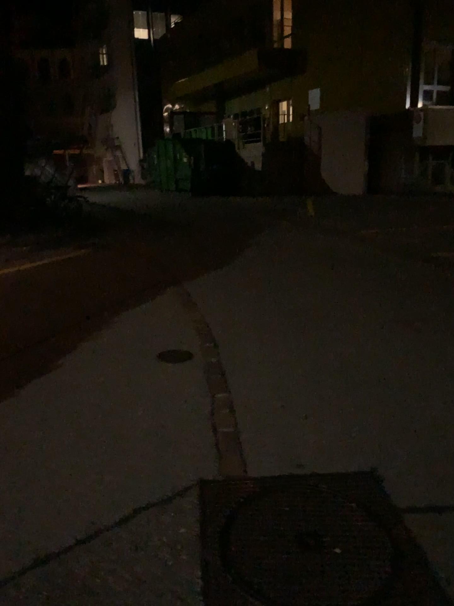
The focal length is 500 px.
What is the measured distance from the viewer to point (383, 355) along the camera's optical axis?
373 centimetres

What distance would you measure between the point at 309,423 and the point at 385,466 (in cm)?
50

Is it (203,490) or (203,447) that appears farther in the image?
(203,447)

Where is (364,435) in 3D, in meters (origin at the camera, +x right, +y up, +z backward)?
(0.74, -0.74, -2.69)

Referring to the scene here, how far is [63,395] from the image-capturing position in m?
3.13

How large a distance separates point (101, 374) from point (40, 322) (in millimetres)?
1332

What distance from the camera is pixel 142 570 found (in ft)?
5.99

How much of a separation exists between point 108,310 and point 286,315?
1.71 m

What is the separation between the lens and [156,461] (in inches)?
97.0

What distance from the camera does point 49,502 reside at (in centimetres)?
217

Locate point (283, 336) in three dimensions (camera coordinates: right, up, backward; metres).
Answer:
(0.48, -0.33, -4.15)

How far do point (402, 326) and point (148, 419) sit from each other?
2.47 meters

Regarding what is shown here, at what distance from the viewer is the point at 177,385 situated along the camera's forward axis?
331 cm

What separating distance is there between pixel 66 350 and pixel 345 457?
2303 millimetres

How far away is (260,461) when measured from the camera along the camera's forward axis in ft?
8.16

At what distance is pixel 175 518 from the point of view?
2.08 m

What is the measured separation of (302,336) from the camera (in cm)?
414

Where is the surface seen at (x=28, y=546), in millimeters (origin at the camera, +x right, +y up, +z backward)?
(-755, -956, -1927)

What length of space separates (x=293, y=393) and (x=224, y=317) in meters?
1.61
